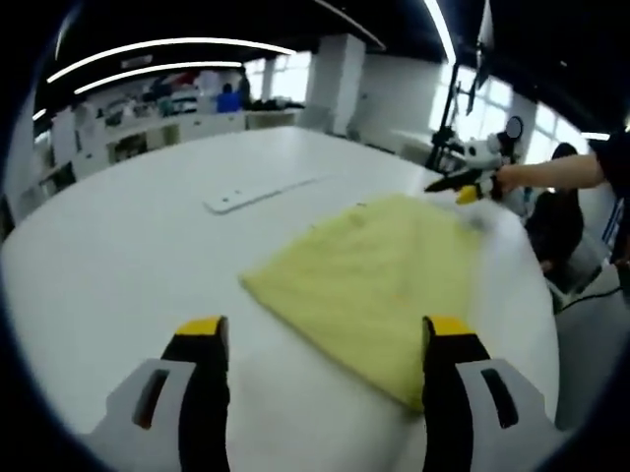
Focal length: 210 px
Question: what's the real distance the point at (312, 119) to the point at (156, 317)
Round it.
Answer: Around 2.6 meters

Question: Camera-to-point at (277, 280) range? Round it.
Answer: Around 0.2 meters

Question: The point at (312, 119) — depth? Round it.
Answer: Around 2.3 meters

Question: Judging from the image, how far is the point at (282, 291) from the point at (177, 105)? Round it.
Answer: Around 5.7 meters

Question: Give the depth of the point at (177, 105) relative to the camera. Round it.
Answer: Around 3.5 meters

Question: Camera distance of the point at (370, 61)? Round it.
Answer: Around 3.6 meters

